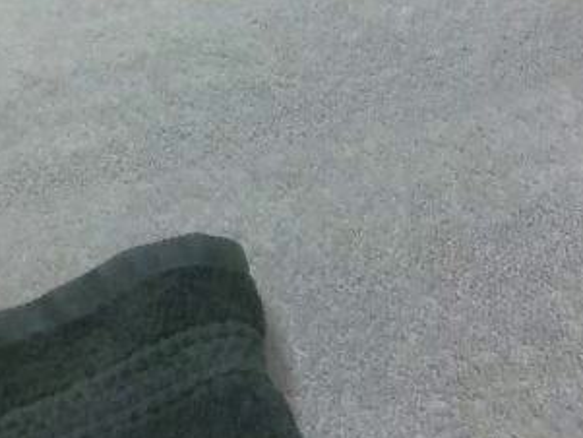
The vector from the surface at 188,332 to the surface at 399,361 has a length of 7.2 cm.
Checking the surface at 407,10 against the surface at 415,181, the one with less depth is the surface at 415,181.
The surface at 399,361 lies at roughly 39.6 cm from the camera.
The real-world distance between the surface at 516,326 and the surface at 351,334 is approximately 5.7 cm.
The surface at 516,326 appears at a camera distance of 39.9 cm.
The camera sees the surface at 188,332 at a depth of 38.0 cm.
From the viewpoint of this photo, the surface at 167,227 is 45.8 cm away.
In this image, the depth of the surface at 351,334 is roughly 40.7 cm.
